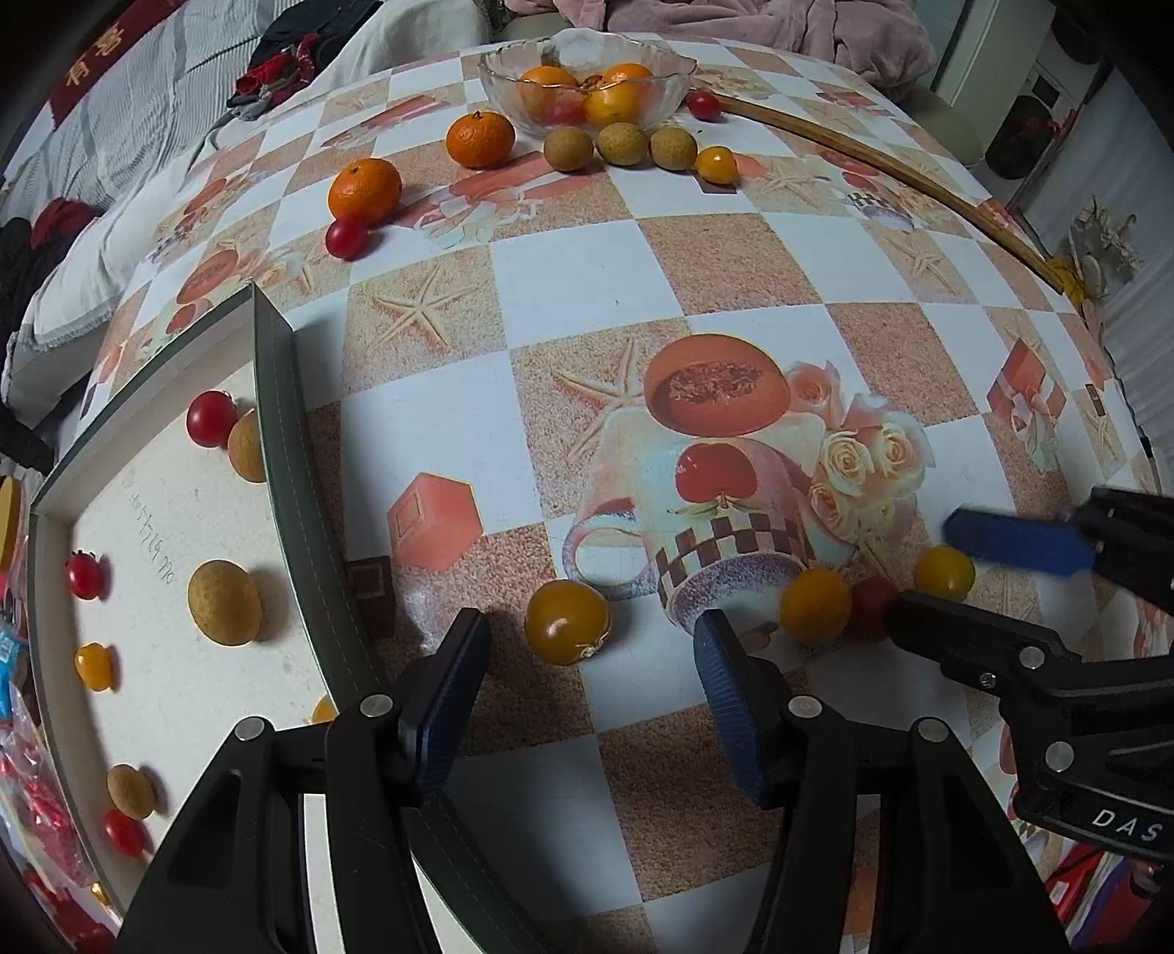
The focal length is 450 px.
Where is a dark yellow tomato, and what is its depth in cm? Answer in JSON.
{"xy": [569, 617], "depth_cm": 10.7}
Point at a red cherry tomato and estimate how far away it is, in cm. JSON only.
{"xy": [213, 412], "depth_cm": 12.4}
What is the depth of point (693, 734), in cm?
11.5
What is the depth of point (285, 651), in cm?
11.6
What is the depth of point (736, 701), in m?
0.082
